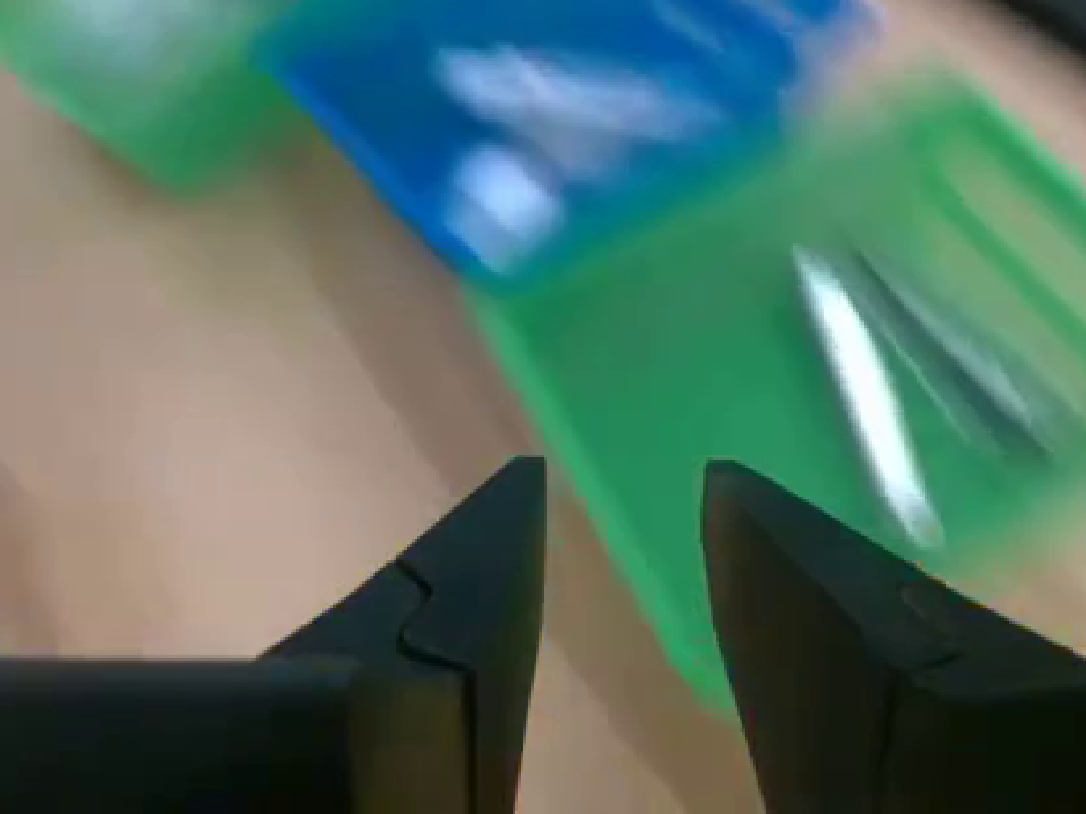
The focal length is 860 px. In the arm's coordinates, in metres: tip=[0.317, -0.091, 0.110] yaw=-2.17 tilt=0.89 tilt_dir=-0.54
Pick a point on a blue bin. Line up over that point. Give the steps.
Blue bin: pixel (561, 70)
Spot straight below the gripper: (639, 664)
Offset right in the picture: about -0.018 m
Offset up in the picture: about 0.193 m
Picture right, in the arm's axes = (cos(yaw), sin(yaw)) = (cos(-2.17), sin(-2.17)) = (-0.564, -0.826)
Picture up, in the arm's axes = (-sin(yaw), cos(yaw)) = (0.826, -0.564)
Move = offset right * picture right + offset up * picture up = -0.018 * (-0.564, -0.826) + 0.193 * (0.826, -0.564) = (0.170, -0.094) m
Goal = tip + move = (0.317, -0.091) + (0.170, -0.094) = (0.487, -0.185) m
Distance to move = sqrt(0.170^2 + (-0.094)^2) = 0.194 m
Lined up before the move (within 0.02 m)? 0.194 >= 0.02, so no
